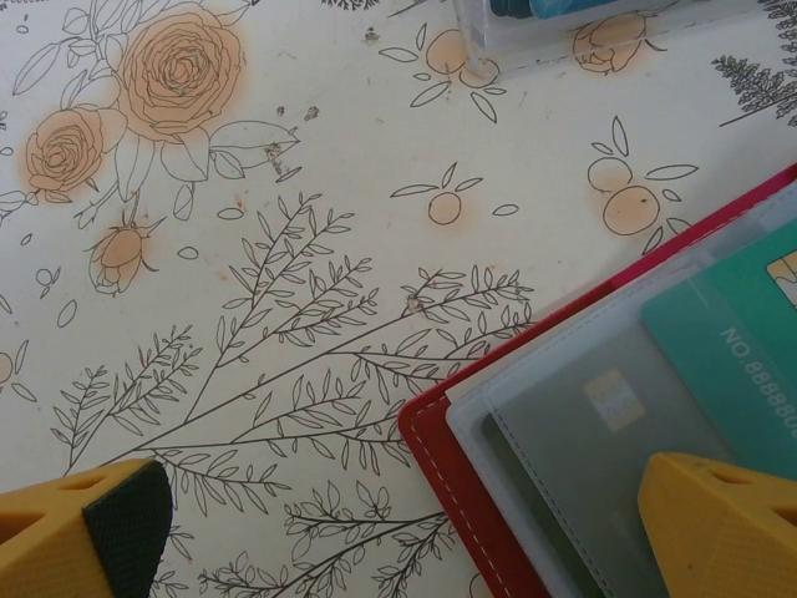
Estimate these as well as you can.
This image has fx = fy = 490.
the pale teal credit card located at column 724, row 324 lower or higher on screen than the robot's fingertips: Higher
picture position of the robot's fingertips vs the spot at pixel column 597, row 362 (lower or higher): Lower
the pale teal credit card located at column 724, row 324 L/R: Right
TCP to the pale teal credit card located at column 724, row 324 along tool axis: 15 millimeters
